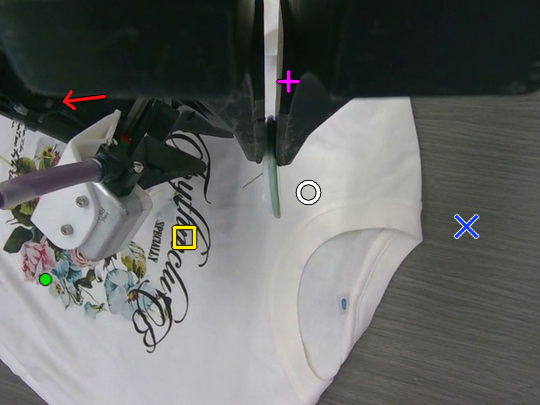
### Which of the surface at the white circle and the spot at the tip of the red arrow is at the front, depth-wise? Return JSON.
{"value": "spot at the tip of the red arrow"}

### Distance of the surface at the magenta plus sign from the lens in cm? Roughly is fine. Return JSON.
{"value_cm": 7}

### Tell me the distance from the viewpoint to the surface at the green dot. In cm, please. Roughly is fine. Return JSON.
{"value_cm": 41}

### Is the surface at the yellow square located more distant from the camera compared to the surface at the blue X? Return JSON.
{"value": true}

